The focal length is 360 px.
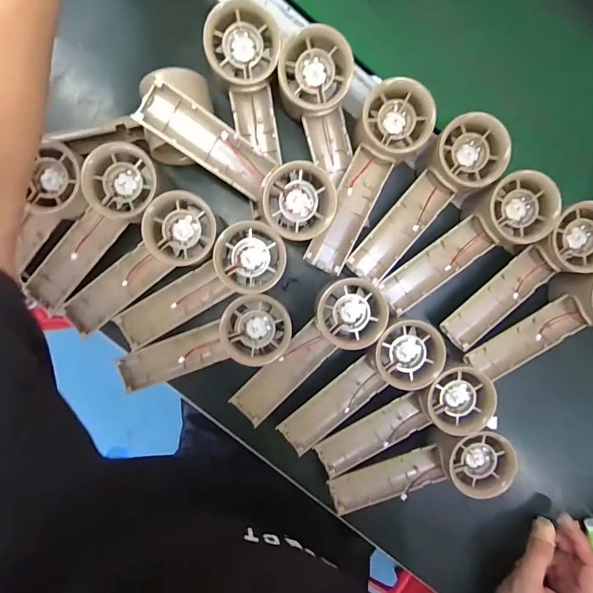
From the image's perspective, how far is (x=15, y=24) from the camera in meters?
0.204

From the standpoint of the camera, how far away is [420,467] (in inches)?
13.15

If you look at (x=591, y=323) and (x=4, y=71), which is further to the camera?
(x=591, y=323)

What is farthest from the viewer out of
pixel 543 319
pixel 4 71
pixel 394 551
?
pixel 394 551

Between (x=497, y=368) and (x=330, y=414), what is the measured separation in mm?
156

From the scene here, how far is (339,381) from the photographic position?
330 millimetres

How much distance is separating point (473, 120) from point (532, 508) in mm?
374

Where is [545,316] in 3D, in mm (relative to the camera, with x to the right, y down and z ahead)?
(223, 18, 325)

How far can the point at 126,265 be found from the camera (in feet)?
1.022

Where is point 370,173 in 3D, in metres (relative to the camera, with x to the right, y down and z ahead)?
(0.063, -0.106, 0.312)

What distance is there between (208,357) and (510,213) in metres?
0.285

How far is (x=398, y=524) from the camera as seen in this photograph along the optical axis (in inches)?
15.68

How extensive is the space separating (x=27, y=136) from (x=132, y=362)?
18.4cm

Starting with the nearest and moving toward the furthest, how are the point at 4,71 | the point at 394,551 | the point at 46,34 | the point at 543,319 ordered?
1. the point at 4,71
2. the point at 46,34
3. the point at 543,319
4. the point at 394,551

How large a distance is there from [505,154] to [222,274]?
24.5 centimetres

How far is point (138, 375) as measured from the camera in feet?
1.048

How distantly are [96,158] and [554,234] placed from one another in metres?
0.367

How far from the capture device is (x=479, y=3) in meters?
0.491

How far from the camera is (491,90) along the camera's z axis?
511 mm

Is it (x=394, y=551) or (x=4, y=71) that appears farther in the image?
(x=394, y=551)

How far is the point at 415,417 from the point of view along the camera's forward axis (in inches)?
12.71

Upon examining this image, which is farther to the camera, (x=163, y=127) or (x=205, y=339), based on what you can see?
(x=205, y=339)

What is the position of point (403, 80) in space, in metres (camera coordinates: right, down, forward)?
(0.080, -0.163, 0.273)
